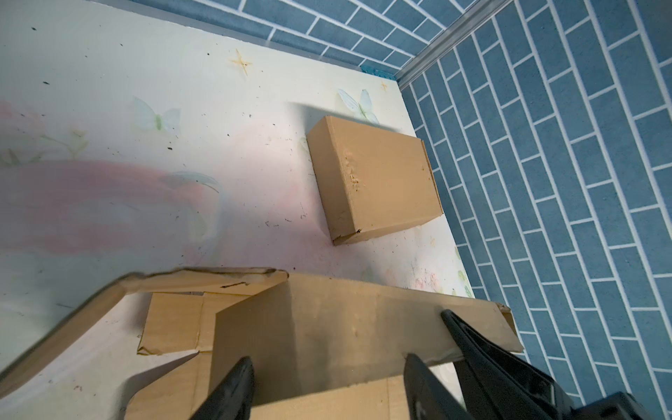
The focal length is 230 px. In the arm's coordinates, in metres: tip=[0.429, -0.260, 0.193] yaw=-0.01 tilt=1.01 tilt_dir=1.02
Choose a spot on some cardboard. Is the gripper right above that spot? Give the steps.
Cardboard: at (325, 333)
Going straight down, the gripper lands at: (324, 366)
Error right in the image ≈ 0.003 m
Error up in the image ≈ 0.011 m
Image right, in the arm's axes = (cos(yaw), sin(yaw)) = (cos(-0.01), sin(-0.01)) = (1.000, -0.010)
Image up, in the arm's axes = (-sin(yaw), cos(yaw)) = (0.010, 1.000)
Move = error right × image right + error up × image up = 0.003 × (1.000, -0.010) + 0.011 × (0.010, 1.000) = (0.003, 0.011) m
Target = tip + move = (0.429, -0.260) + (0.003, 0.011) = (0.432, -0.249) m
Distance to move = √(0.003² + 0.011²) = 0.011 m
Lined up (within 0.02 m)? 0.011 < 0.02, so yes
